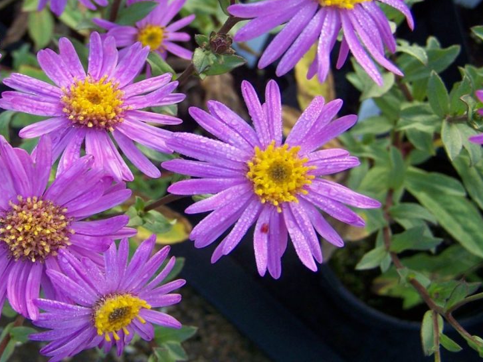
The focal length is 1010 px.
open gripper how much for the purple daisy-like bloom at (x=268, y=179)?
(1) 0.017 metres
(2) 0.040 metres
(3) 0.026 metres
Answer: 2
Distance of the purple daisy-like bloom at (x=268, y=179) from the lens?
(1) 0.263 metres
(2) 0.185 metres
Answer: 2
